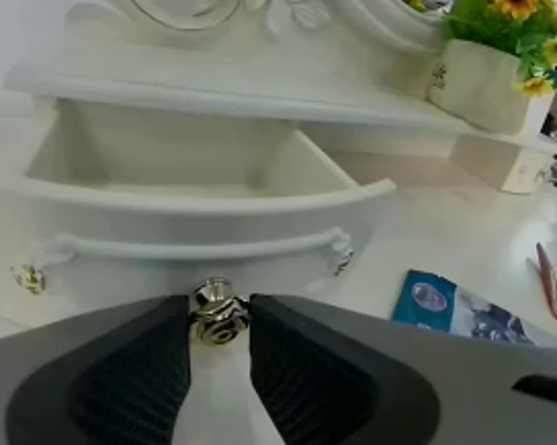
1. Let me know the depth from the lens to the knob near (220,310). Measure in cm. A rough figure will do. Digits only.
11
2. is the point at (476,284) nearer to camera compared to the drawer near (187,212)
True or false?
false
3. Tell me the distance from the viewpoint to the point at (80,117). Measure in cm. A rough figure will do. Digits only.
14
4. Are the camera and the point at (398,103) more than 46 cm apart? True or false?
false
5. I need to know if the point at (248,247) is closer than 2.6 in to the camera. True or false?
false
